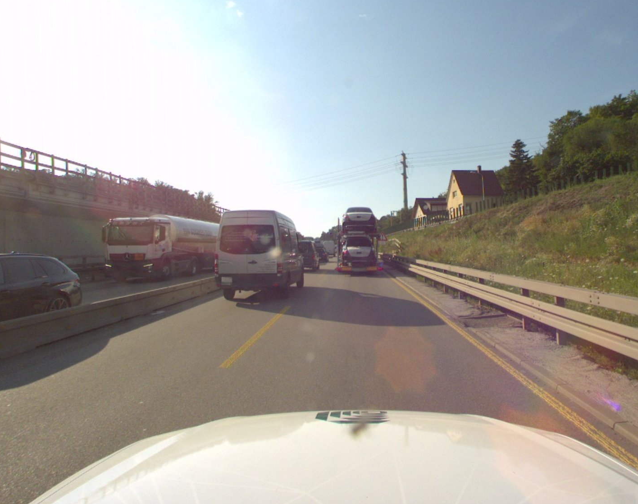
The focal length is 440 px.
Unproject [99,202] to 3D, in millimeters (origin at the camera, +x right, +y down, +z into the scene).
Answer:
(-13392, -3004, 27657)

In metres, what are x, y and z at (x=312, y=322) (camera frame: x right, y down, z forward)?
(-0.13, 1.44, 9.18)

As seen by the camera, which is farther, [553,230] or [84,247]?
[84,247]

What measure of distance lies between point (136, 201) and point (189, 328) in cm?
2608

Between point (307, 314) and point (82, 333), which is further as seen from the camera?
point (307, 314)

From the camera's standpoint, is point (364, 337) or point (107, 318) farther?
point (107, 318)

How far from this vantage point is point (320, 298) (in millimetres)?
13140

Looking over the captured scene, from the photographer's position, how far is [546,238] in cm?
2432

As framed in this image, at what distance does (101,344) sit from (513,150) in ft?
250

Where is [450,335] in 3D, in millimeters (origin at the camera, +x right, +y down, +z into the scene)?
(2245, 1400, 7297)

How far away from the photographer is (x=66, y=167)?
24.5m

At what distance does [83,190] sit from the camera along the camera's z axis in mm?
25893

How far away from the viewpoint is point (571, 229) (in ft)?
72.4

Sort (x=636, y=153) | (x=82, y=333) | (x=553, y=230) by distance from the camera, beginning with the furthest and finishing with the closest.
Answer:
1. (x=636, y=153)
2. (x=553, y=230)
3. (x=82, y=333)

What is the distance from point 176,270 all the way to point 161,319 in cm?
1339

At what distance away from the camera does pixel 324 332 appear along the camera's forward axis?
7.84 metres

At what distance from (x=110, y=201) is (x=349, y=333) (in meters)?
25.4

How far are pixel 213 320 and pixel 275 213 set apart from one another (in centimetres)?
392

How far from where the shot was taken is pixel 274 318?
9.74 m

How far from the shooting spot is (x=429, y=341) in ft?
22.8

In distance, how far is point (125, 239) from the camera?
20668 mm

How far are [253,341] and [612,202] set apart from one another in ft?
80.1

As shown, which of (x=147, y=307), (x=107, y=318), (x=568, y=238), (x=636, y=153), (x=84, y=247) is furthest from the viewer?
(x=636, y=153)
